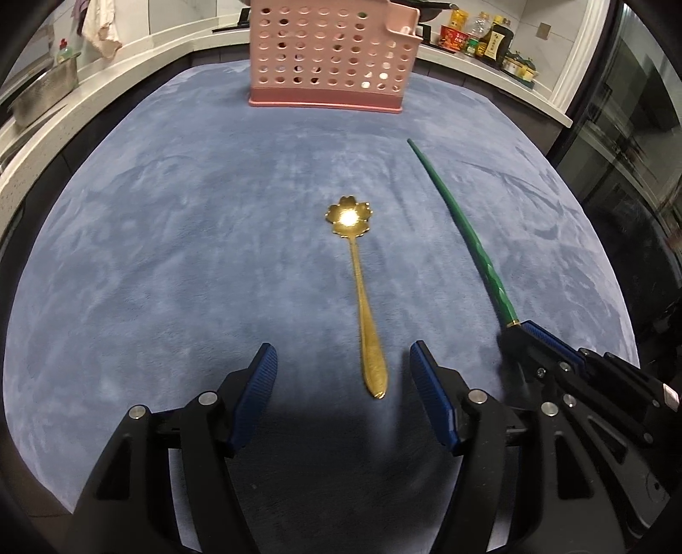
pixel of the blue mat ... x=171, y=256
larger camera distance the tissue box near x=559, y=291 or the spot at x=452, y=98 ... no tissue box in this image
range to the spot at x=332, y=301 (millimetres) ... 138
pink utensil basket pixel ... x=328, y=56
gold spoon pixel ... x=362, y=298
